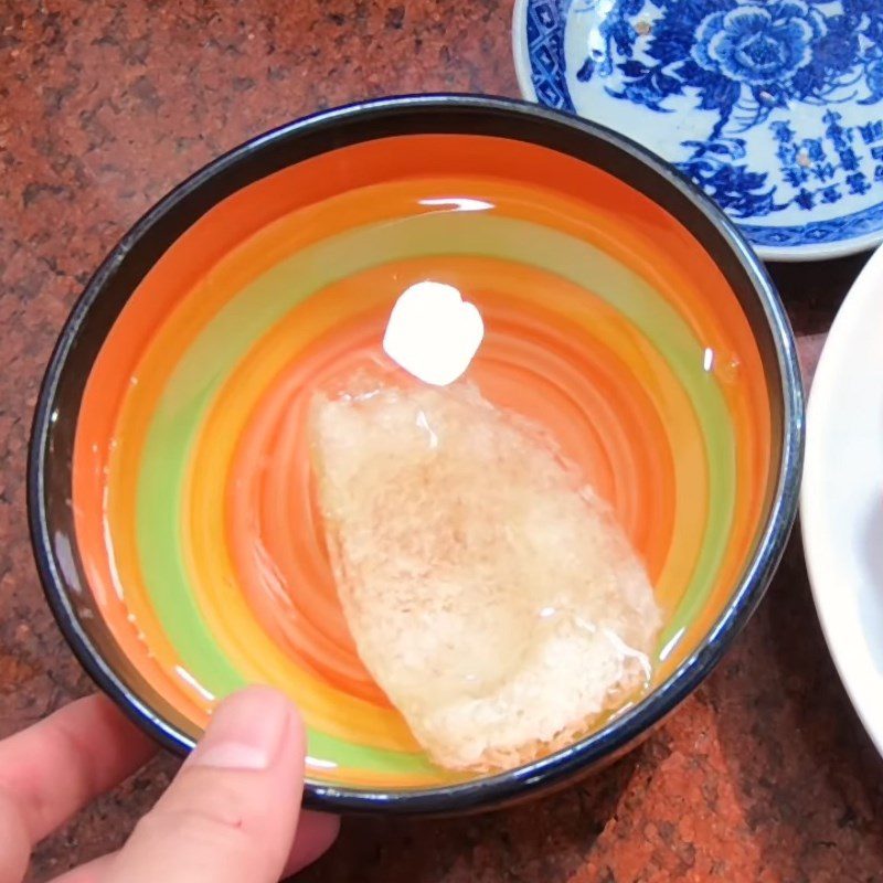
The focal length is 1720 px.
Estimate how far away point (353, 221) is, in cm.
28.9
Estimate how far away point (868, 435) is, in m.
0.284
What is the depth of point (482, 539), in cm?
26.6
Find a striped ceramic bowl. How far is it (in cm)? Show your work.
Location: (317, 306)
Edges: (35, 532), (769, 289)
Size in pixels = √((769 - 35)² + (532 - 289)²) = 773 px
Physical size ≈ 12.3 cm
Depth = focal length × physical size / size in pixels = 1720 × 12.3 / 773 = 27.4 cm
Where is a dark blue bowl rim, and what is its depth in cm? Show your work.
Location: (596, 740)
Edges: (28, 464), (795, 508)
Size in pixels = √((795 - 28)² + (508 - 464)²) = 768 px
Physical size ≈ 10.5 cm
Depth = focal length × physical size / size in pixels = 1720 × 10.5 / 768 = 23.5 cm
